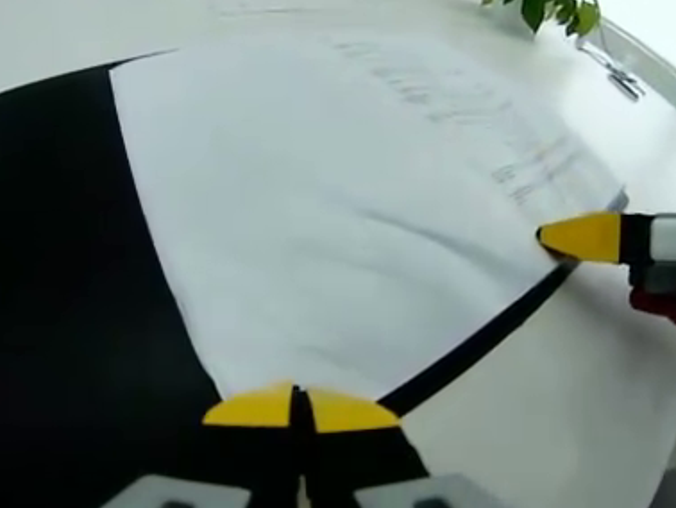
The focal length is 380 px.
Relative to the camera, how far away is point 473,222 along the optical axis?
19.6 cm

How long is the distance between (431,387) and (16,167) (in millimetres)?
248

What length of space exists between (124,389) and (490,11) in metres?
1.126

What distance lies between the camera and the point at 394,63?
1.052ft

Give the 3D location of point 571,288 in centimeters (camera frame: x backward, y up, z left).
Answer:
(-19.5, -2.4, -14.1)

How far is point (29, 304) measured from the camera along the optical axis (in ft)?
0.385

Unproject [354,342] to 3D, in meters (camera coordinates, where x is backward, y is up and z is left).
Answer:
(-0.143, -0.034, -0.007)

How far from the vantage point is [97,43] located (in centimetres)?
27.0

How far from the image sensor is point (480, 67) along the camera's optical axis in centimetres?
40.9

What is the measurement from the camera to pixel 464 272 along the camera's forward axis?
0.568 ft

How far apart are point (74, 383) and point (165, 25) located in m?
0.370

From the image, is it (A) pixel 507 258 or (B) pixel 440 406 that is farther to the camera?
(A) pixel 507 258

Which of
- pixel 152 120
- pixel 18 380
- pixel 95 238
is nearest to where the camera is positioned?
pixel 18 380

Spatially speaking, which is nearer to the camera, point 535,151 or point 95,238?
point 95,238

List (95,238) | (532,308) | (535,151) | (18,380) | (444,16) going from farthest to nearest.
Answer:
(444,16) > (535,151) > (532,308) > (95,238) > (18,380)

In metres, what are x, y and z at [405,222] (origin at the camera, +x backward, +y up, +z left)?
(-0.186, 0.015, -0.034)

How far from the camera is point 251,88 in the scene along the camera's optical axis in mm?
245

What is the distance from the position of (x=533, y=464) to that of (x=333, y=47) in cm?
35.3

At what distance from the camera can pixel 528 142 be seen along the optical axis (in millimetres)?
279

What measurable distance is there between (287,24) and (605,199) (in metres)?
0.373

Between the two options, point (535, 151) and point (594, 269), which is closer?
point (594, 269)

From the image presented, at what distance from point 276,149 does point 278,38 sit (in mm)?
180

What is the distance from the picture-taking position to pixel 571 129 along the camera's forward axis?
0.362 meters
